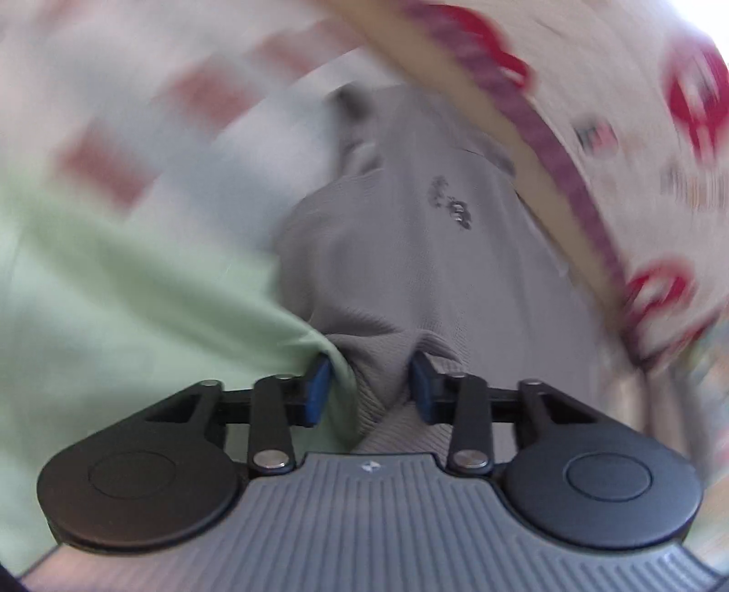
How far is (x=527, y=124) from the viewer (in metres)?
0.480

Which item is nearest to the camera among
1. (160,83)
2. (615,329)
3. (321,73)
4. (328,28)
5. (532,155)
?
(160,83)

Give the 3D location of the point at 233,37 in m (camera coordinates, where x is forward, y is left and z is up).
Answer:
(0.278, 0.150, 0.272)

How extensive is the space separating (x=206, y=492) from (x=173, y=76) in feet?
1.005

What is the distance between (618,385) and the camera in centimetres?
60.2

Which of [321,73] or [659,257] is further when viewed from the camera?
[659,257]

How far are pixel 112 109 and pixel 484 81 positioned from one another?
504 mm

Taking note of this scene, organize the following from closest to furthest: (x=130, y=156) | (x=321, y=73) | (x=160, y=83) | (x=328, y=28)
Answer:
(x=130, y=156), (x=160, y=83), (x=321, y=73), (x=328, y=28)

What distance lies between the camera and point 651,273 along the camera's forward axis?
58.3cm

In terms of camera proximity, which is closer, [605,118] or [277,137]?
[277,137]

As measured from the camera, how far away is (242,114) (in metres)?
0.247

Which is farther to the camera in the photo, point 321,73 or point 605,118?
point 605,118

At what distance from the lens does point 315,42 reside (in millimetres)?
368

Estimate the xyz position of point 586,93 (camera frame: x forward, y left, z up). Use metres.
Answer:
(0.400, -0.350, 0.309)

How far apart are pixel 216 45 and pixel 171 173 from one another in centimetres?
18.8

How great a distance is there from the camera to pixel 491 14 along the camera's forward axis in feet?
1.181

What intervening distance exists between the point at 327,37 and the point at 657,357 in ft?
3.449

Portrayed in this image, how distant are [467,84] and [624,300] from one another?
635 millimetres

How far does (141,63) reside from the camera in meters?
0.197

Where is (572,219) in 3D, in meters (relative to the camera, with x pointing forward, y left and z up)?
(0.582, -0.402, 0.129)

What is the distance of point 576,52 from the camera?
0.356 meters

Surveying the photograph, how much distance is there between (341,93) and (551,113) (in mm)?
354

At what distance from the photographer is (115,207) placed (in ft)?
0.518
